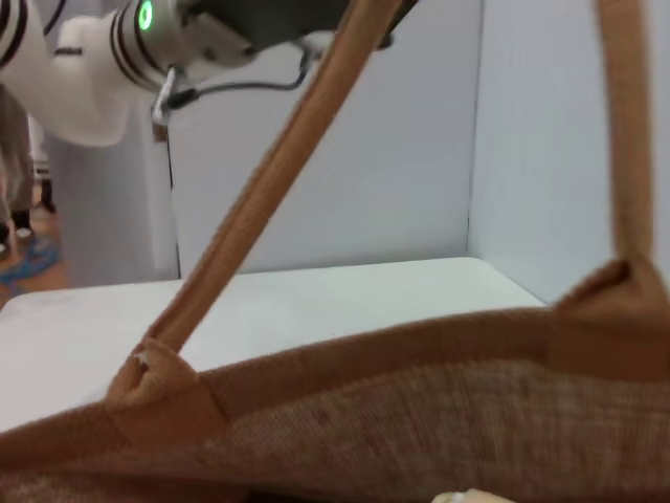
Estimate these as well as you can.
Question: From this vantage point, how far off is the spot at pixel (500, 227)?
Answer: The spot at pixel (500, 227) sits about 750 mm away.

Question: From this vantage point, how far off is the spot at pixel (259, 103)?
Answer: The spot at pixel (259, 103) sits about 732 mm away.

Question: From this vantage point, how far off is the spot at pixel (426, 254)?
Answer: The spot at pixel (426, 254) sits about 832 mm away.

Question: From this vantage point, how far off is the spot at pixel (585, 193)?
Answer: The spot at pixel (585, 193) sits about 595 mm away.

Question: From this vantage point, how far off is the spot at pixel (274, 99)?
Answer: The spot at pixel (274, 99) sits about 734 mm away.

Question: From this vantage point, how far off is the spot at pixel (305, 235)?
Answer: The spot at pixel (305, 235) sits about 775 mm away.

